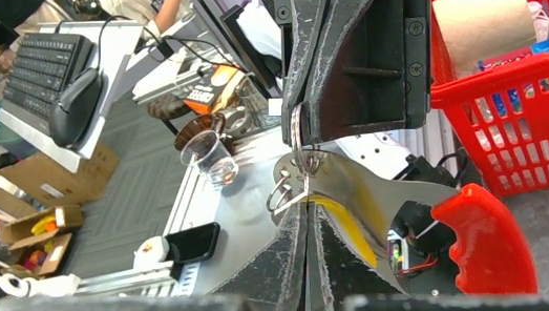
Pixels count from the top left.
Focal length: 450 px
Depth of the surface at 71,34 from the viewer? Use centimeters. Reply in plain English.

The surface at 71,34 sits about 67.9 cm away.

I want to know how far the surface at 131,37 is from the camera. Use centimeters. Reply in plain English.

Close to 56.5 cm.

From where this photo was taken, how far away is the surface at 207,110? Use centimeters. Reply in plain English.

Roughly 110.5 cm from the viewpoint.

Looking at this photo, what's the depth of the surface at 203,151? Use centimeters. Reply in plain English.

Approximately 93.3 cm.

